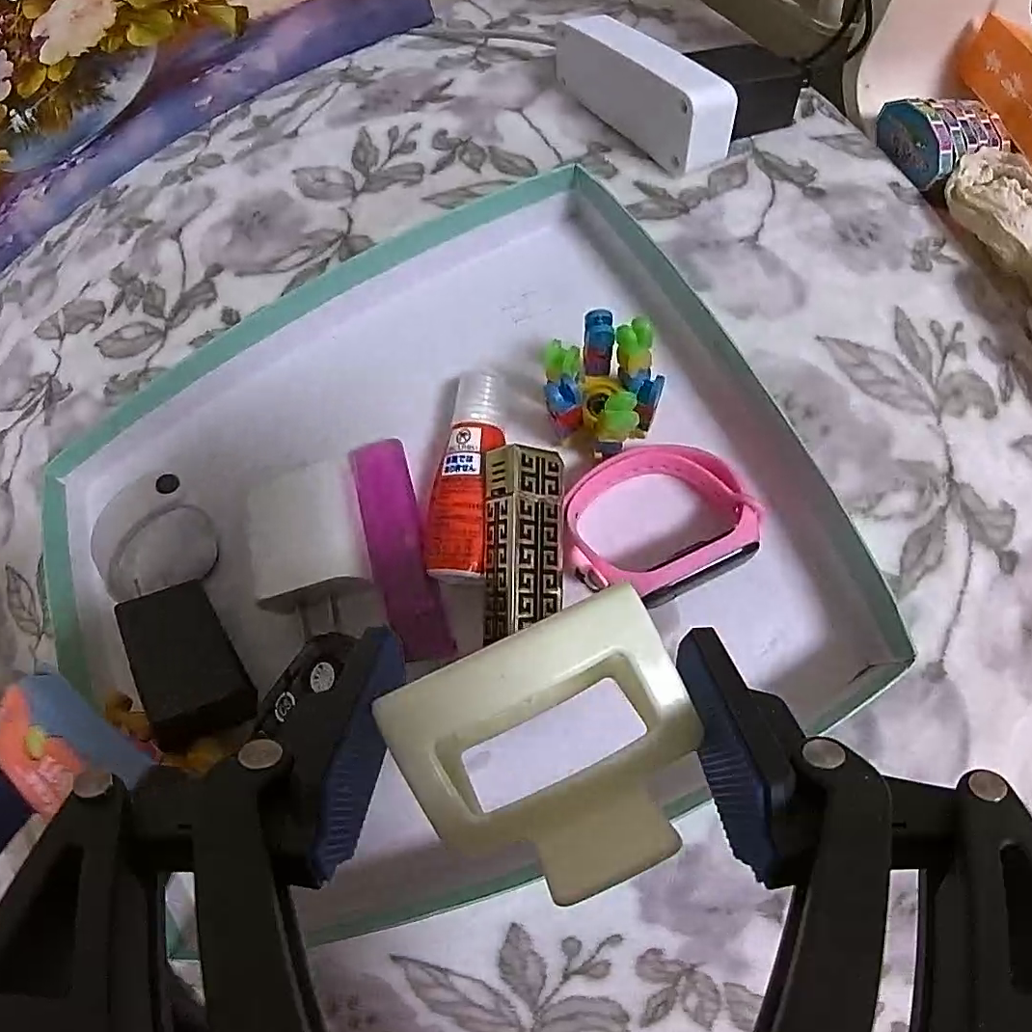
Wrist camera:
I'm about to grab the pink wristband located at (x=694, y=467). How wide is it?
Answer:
6.2 cm
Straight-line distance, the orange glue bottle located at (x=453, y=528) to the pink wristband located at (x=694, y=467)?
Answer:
Somewhere around 8.0 cm.
